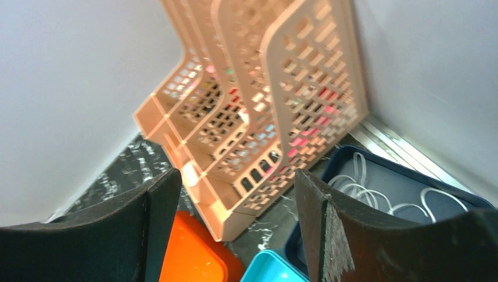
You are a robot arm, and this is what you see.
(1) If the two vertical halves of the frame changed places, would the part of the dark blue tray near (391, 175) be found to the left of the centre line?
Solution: Yes.
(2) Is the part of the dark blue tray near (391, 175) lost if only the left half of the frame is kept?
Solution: Yes.
